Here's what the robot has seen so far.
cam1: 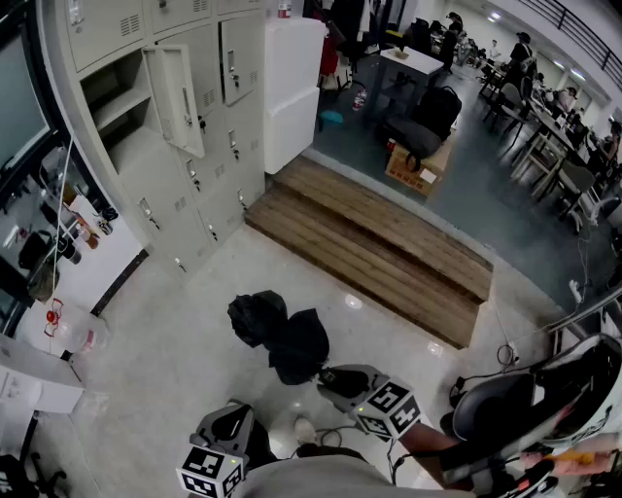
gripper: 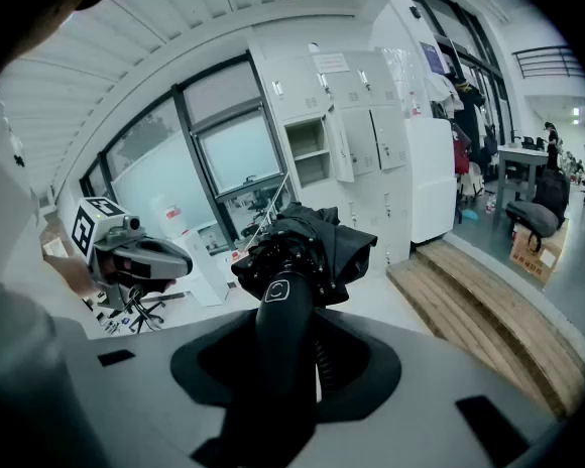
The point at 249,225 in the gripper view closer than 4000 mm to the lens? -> yes
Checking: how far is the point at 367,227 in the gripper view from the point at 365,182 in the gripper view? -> approx. 343 mm
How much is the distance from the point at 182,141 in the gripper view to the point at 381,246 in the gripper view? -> approx. 2389 mm
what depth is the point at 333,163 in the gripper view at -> approx. 928 mm
